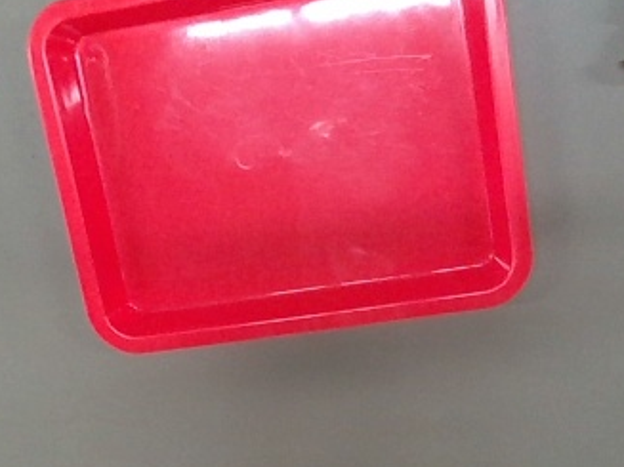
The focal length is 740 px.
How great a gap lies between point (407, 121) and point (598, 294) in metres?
0.195

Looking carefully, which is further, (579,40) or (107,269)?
(107,269)

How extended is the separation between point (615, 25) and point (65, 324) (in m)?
0.473

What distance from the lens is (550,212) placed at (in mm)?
546

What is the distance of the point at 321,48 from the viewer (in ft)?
1.746

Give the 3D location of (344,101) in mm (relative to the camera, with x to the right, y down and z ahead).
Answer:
(24, -96, 539)

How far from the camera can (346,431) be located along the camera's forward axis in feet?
1.954

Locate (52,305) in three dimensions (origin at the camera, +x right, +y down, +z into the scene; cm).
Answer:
(-20.7, 5.8, 59.2)

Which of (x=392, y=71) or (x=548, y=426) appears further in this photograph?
(x=548, y=426)

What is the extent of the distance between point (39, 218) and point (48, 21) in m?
0.152

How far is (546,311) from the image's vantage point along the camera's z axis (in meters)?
0.562

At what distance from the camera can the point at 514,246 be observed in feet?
1.721

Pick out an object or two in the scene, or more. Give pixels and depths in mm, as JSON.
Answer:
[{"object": "red tray", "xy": [281, 315], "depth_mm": 555}]

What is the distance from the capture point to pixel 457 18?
521 millimetres

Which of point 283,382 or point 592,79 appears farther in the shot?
point 283,382

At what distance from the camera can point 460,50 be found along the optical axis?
1.724 ft

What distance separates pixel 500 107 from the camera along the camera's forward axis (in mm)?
507

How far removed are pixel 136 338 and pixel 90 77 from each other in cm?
19.9
